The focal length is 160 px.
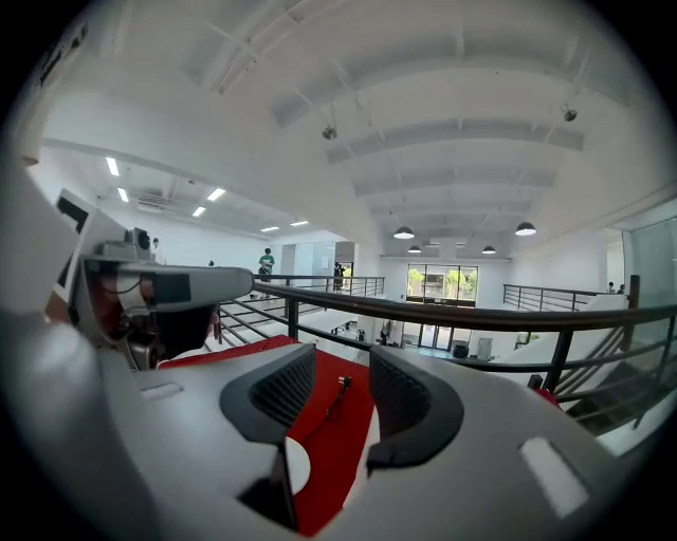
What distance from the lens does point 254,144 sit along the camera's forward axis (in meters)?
1.799

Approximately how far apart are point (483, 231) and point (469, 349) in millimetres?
5069

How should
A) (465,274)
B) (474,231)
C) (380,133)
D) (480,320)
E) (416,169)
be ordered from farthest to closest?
(465,274) → (474,231) → (416,169) → (380,133) → (480,320)

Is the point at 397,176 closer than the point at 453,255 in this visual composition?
Yes

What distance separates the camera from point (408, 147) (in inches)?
100.36

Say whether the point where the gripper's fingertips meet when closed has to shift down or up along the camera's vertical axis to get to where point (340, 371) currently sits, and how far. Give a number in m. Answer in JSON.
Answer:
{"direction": "down", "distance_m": 0.337}

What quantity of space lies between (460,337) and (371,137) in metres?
8.220

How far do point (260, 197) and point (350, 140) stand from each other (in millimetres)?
2007

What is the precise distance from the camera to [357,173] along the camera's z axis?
363.8cm

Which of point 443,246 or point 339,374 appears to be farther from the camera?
point 443,246

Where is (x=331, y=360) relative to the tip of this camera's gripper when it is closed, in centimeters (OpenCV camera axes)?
(-3.5, 33.0, 49.0)

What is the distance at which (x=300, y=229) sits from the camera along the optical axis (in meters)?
6.171

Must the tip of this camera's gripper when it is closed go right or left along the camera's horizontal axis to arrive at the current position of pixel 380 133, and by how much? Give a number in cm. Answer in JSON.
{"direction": "right", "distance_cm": 70.7}

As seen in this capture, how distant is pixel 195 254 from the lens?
4.535 m

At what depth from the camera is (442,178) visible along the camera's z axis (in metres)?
3.170

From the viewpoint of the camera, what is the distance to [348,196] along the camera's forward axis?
409.1cm

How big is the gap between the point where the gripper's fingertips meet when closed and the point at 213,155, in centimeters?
248.2

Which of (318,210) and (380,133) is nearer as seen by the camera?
(380,133)

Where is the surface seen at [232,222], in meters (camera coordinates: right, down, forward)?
(-4.269, -1.755, 5.376)

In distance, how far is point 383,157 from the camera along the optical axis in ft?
9.742

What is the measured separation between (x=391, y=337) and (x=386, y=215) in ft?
18.291

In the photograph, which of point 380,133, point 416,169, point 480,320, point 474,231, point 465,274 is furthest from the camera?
point 465,274

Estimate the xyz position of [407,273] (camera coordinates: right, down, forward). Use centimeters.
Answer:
(294.7, 25.8, 681.4)

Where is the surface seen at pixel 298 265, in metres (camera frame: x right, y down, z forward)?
(-1.717, -0.066, 6.237)

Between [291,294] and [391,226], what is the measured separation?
6.133 metres

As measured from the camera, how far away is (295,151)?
244.6 cm

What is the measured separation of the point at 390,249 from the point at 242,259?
6421mm
